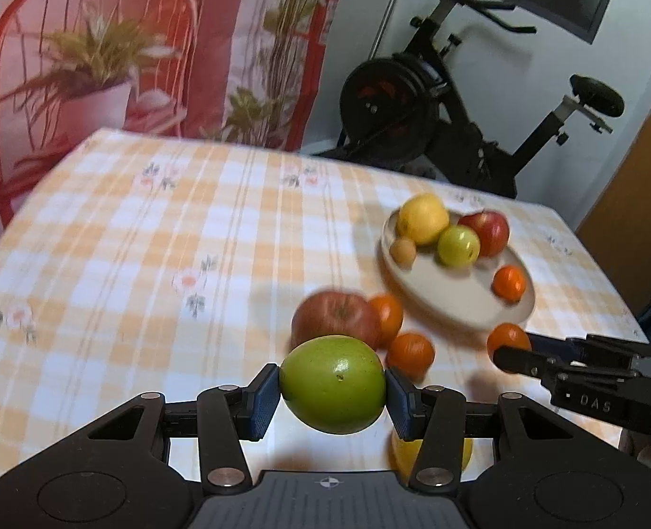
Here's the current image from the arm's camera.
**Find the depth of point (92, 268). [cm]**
27.7 cm

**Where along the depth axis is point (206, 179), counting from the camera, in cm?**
41.4 cm

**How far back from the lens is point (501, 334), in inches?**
9.6 in

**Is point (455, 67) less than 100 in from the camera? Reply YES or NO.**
YES

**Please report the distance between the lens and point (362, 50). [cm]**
144.5 cm

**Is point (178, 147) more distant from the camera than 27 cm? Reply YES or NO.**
YES

